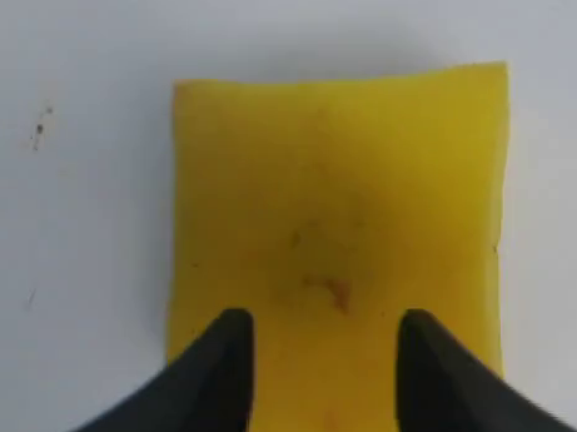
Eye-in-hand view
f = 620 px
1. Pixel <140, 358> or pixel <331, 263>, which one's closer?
pixel <331, 263>
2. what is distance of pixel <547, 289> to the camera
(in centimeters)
21.6
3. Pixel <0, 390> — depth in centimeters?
27.3
